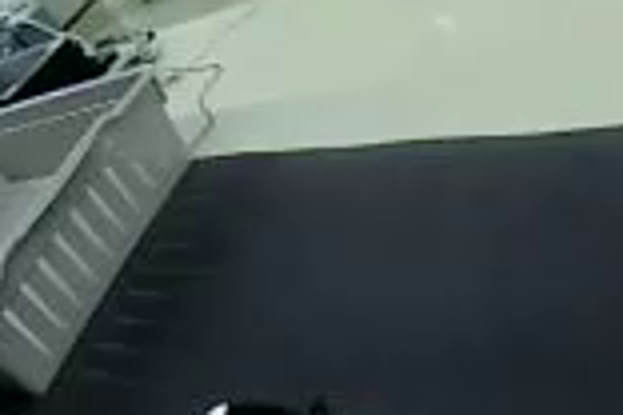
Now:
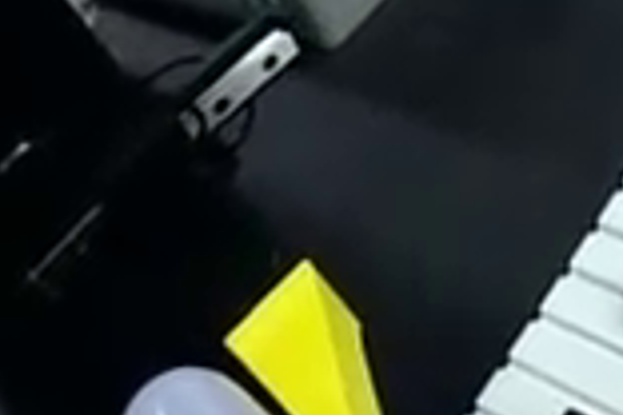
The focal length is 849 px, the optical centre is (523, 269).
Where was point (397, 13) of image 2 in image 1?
[82, 355]
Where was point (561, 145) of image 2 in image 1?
out of view
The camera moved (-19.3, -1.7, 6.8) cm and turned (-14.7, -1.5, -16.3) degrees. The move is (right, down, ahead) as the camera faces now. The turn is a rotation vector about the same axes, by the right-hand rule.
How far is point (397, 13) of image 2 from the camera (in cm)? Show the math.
Same point in image 1: (82, 355)
Lens distortion: too large to triangulate
Depth by eye ≈ 40.6 cm
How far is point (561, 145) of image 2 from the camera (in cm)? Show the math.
Same point in image 1: out of view, so can't triangulate
Depth by eye ≈ 33.5 cm
